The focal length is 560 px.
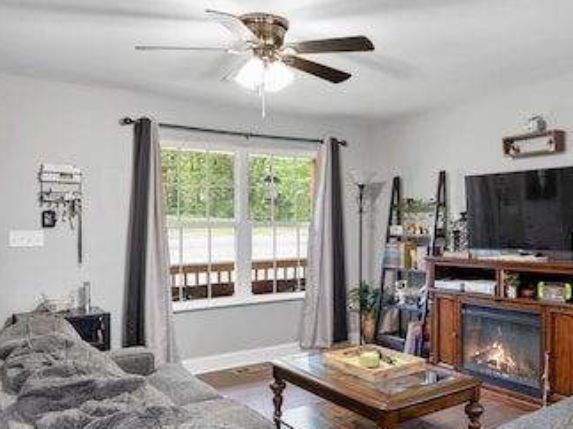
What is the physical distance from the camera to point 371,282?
5883mm

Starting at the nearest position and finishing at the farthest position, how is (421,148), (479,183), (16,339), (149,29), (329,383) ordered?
(16,339) → (329,383) → (149,29) → (479,183) → (421,148)

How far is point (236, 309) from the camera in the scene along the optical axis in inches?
207

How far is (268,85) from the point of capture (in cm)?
322

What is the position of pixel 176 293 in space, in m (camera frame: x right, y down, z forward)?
(-0.93, 0.71, 5.15)

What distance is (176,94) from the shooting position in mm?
4942

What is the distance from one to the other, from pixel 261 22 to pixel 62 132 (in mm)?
2274

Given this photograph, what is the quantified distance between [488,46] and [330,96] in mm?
1614

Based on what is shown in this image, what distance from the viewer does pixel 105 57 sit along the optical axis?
4.00m

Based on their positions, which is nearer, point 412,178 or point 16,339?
point 16,339

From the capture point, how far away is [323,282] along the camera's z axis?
17.9 feet

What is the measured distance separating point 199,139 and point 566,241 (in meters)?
3.19

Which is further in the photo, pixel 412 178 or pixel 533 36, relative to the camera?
pixel 412 178

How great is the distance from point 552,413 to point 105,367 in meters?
1.77

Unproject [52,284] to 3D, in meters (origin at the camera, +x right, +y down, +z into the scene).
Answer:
(-1.71, 0.55, 4.57)

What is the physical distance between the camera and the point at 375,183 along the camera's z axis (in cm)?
590

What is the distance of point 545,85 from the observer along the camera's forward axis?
4.10 meters

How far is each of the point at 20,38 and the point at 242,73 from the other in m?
1.40

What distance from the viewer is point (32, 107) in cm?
458

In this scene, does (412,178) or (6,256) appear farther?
(412,178)

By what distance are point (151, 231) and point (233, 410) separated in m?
2.52

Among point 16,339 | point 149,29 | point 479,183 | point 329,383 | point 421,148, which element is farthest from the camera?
point 421,148

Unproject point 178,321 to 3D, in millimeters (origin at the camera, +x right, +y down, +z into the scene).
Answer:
(-894, 934, 4993)
